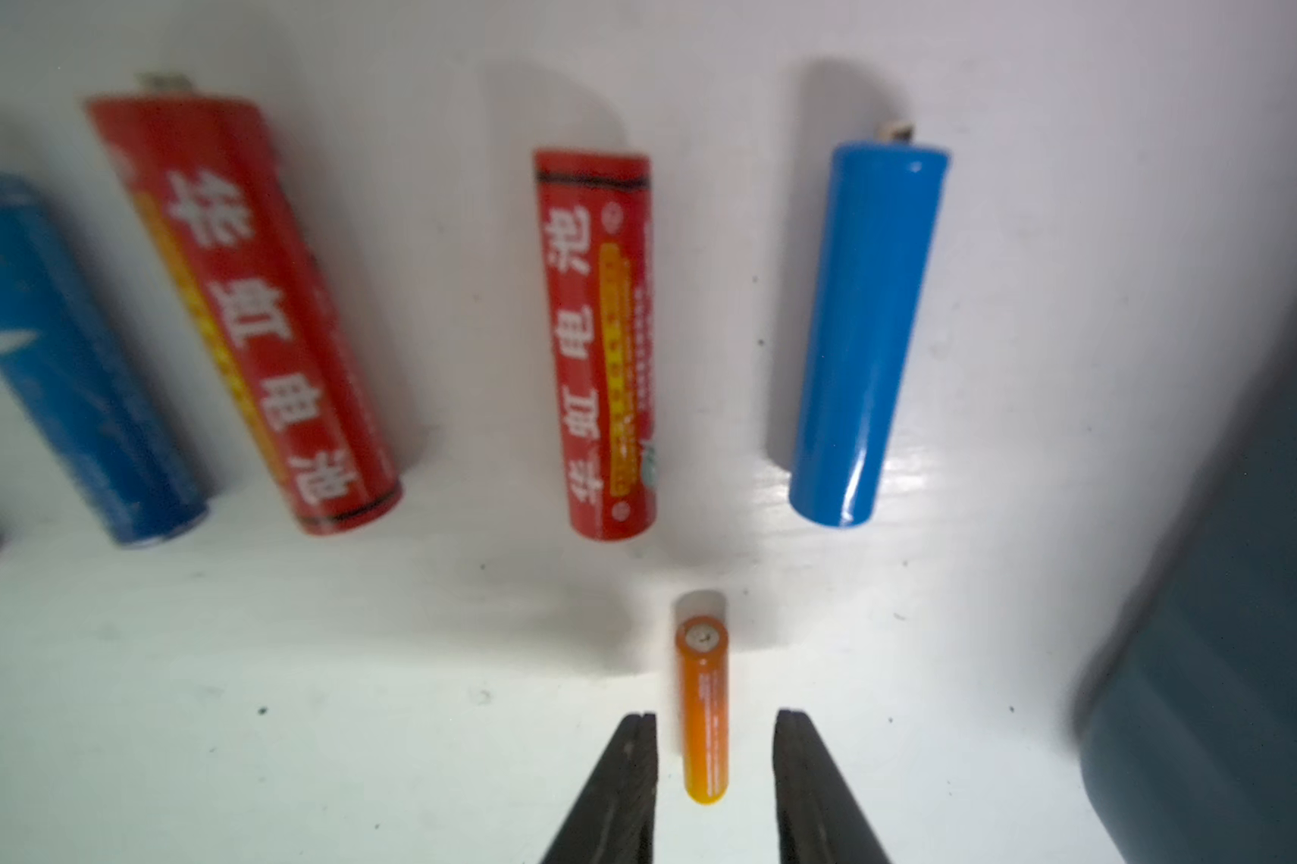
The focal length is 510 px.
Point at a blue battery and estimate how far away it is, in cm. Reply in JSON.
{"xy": [887, 178], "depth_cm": 5.7}
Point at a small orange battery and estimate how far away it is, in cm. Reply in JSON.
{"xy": [700, 633], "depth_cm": 9.6}
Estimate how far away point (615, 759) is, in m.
0.080
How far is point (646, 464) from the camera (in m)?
0.072
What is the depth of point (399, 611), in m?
0.091
